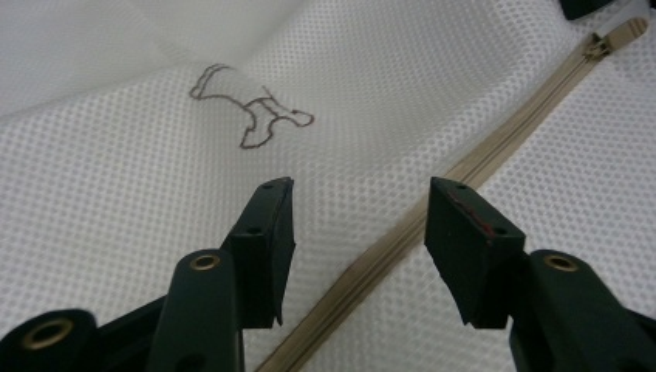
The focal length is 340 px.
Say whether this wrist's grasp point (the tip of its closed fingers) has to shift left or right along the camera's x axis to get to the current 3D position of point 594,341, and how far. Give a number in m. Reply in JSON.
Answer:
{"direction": "right", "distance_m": 0.030}

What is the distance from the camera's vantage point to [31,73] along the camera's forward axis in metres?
0.225

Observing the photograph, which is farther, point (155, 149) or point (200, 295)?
point (155, 149)

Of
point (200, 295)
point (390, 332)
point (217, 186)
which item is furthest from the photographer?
point (217, 186)

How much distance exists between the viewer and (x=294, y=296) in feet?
0.456

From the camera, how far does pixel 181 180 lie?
7.36 inches

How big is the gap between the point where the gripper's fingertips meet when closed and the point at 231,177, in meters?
0.100

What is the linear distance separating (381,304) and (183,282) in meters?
0.104

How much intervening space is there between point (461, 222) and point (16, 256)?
19.0 centimetres

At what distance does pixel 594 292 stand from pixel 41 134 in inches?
9.25

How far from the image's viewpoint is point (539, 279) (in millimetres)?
64

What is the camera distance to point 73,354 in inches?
2.00

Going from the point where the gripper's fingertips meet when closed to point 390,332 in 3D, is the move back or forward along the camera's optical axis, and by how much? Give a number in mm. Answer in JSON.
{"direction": "forward", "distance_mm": 29}

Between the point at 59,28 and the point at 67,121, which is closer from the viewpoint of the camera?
the point at 67,121

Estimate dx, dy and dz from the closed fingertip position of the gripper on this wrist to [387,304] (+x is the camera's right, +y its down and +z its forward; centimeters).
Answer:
(1.6, 4.4, 3.4)

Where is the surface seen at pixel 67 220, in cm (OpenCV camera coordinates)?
(-13.0, 1.7, 16.6)

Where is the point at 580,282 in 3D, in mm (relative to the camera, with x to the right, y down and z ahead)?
(47, 18, 62)

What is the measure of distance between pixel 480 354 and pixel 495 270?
6.8 cm

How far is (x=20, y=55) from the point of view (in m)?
0.234

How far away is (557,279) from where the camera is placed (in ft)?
0.207

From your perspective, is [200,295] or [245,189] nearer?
[200,295]

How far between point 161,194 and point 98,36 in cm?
16.1

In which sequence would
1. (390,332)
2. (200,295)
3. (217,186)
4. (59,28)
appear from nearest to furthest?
(200,295) < (390,332) < (217,186) < (59,28)

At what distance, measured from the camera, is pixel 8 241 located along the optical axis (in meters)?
0.156

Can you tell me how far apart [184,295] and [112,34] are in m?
0.275

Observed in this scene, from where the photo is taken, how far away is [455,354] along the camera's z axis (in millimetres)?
130

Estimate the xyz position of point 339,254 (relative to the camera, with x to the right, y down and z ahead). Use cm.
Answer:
(0.5, 3.1, 15.1)
